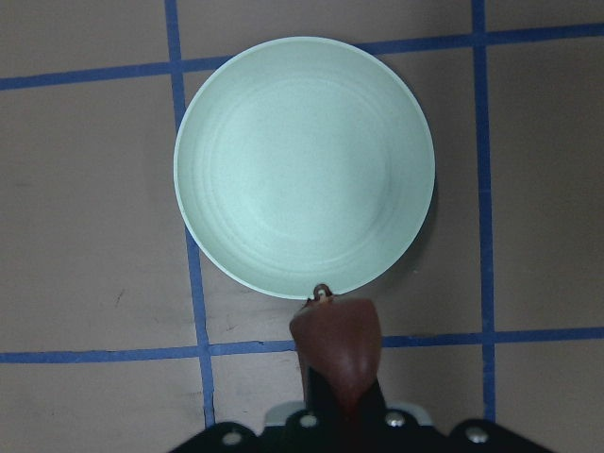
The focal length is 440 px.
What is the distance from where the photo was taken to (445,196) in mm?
350

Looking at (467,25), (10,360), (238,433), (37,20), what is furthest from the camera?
(10,360)

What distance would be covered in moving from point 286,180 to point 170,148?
10.0 centimetres

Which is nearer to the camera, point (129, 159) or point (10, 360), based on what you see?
point (129, 159)

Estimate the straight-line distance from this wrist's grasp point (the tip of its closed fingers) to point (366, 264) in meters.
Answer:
0.190

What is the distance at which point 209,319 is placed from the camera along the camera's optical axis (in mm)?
375

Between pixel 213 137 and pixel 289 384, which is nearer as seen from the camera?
pixel 213 137

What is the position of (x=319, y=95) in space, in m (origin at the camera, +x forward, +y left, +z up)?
(0.345, -0.011, 0.103)

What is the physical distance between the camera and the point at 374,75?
327 millimetres

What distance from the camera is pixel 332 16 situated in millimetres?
341

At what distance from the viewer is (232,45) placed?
348mm

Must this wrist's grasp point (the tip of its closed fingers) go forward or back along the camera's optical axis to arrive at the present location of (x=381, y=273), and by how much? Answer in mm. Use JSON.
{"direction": "forward", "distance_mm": 174}

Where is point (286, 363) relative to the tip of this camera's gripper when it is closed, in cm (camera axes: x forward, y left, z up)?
(21.5, 2.9, -6.0)

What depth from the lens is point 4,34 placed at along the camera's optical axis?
36.0 cm

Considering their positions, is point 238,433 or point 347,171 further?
point 347,171

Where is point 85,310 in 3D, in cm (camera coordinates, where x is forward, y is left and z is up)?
(38.2, 19.3, -7.4)

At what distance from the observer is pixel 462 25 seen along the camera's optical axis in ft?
1.100

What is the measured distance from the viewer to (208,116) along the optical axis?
13.45 inches

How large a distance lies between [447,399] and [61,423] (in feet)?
1.132

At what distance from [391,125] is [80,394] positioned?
1.173 ft

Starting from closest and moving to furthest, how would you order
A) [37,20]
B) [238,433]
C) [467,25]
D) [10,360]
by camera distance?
[238,433], [467,25], [37,20], [10,360]

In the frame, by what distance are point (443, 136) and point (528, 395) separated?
0.228 meters

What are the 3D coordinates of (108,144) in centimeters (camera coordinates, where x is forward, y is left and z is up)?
(36.4, 16.5, 6.8)

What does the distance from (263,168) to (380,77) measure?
0.114 m

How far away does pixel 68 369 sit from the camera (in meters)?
0.389

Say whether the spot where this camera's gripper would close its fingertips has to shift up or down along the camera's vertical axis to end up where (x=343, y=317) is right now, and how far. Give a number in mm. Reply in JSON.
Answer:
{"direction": "up", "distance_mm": 29}

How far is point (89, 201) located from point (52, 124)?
71 mm
